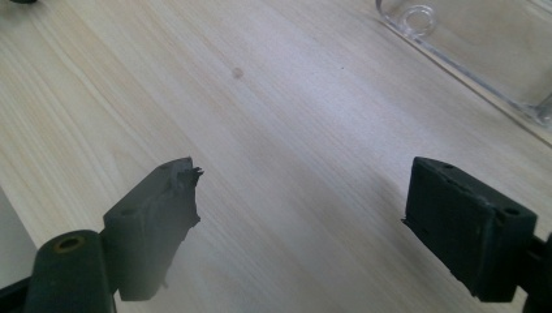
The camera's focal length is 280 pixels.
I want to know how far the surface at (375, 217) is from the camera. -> about 12.4 cm
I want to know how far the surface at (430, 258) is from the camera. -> about 11.7 cm
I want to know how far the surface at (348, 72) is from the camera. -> about 13.7 cm
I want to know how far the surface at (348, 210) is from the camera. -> about 12.7 cm
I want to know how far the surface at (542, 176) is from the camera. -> about 11.3 cm
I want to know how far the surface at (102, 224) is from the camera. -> about 15.4 cm
